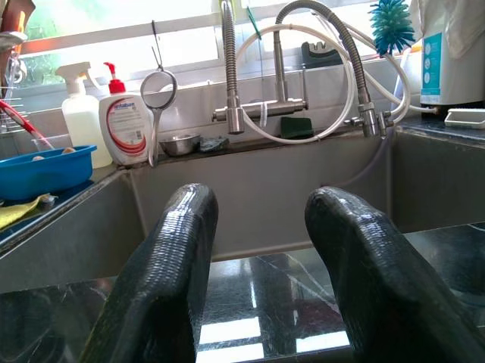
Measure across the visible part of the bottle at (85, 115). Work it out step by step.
Real size: about 6.6 cm
Endpoints: (65, 119), (98, 113)
Apparent size = sqrt((98 - 65)^2 + (119 - 113)^2) = 34 px
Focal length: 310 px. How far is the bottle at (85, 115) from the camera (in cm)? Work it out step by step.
Depth = focal length * real size / apparent size = 310 * 6.6 / 34 = 60.2 cm
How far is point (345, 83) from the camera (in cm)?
61.4
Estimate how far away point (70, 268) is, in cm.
36.2
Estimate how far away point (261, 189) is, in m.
0.599
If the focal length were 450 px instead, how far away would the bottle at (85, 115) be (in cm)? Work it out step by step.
Depth = focal length * real size / apparent size = 450 * 6.6 / 34 = 87.4 cm
